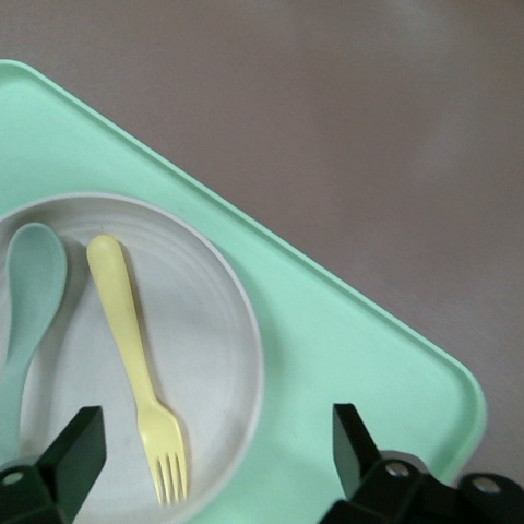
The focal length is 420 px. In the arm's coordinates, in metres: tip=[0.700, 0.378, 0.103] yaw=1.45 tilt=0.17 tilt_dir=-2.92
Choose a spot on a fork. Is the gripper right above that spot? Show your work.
Fork: at (158, 425)
Where the gripper would land: (236, 367)
Gap right in the image: about -0.047 m
Gap up in the image: about -0.034 m
Image right, in the arm's axes = (cos(yaw), sin(yaw)) = (cos(1.45), sin(1.45)) = (0.121, 0.993)
Image up, in the arm's axes = (-sin(yaw), cos(yaw)) = (-0.993, 0.121)
Move = gap right * image right + gap up * image up = -0.047 * (0.121, 0.993) + (-0.034) * (-0.993, 0.121) = (0.028, -0.051) m
Goal = tip + move = (0.700, 0.378) + (0.028, -0.051) = (0.728, 0.327) m
Length of the move = sqrt(0.028^2 + (-0.051)^2) = 0.058 m
Lined up (within 0.02 m)? 0.058 >= 0.02, so no
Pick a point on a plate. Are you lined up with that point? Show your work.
Plate: at (202, 337)
Where the gripper would land: (236, 367)
Gap right in the image: about -0.021 m
Gap up in the image: about 0.019 m
Image right, in the arm's axes = (cos(yaw), sin(yaw)) = (cos(1.45), sin(1.45)) = (0.121, 0.993)
Image up, in the arm's axes = (-sin(yaw), cos(yaw)) = (-0.993, 0.121)
Move = gap right * image right + gap up * image up = -0.021 * (0.121, 0.993) + 0.019 * (-0.993, 0.121) = (-0.021, -0.019) m
Goal = tip + move = (0.700, 0.378) + (-0.021, -0.019) = (0.679, 0.359) m
Length of the move = sqrt((-0.021)^2 + (-0.019)^2) = 0.028 m
Lined up (within 0.02 m)? 0.028 >= 0.02, so no
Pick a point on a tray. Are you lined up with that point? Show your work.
Tray: at (10, 142)
Where the gripper would land: (236, 367)
Gap right in the image: about -0.144 m
Gap up in the image: about 0.144 m
Image right, in the arm's axes = (cos(yaw), sin(yaw)) = (cos(1.45), sin(1.45)) = (0.121, 0.993)
Image up, in the arm's axes = (-sin(yaw), cos(yaw)) = (-0.993, 0.121)
Move = gap right * image right + gap up * image up = -0.144 * (0.121, 0.993) + 0.144 * (-0.993, 0.121) = (-0.160, -0.126) m
Goal = tip + move = (0.700, 0.378) + (-0.160, -0.126) = (0.540, 0.252) m
Length of the move = sqrt((-0.160)^2 + (-0.126)^2) = 0.204 m
Lined up (within 0.02 m)? 0.204 >= 0.02, so no
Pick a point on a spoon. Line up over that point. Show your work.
Spoon: at (37, 259)
Where the gripper would land: (236, 367)
Gap right in the image: about -0.117 m
Gap up in the image: about 0.067 m
Image right, in the arm's axes = (cos(yaw), sin(yaw)) = (cos(1.45), sin(1.45)) = (0.121, 0.993)
Image up, in the arm's axes = (-sin(yaw), cos(yaw)) = (-0.993, 0.121)
Move = gap right * image right + gap up * image up = -0.117 * (0.121, 0.993) + 0.067 * (-0.993, 0.121) = (-0.081, -0.108) m
Goal = tip + move = (0.700, 0.378) + (-0.081, -0.108) = (0.619, 0.270) m
Length of the move = sqrt((-0.081)^2 + (-0.108)^2) = 0.135 m
Lined up to begin with (within 0.02 m)? 0.135 >= 0.02, so no
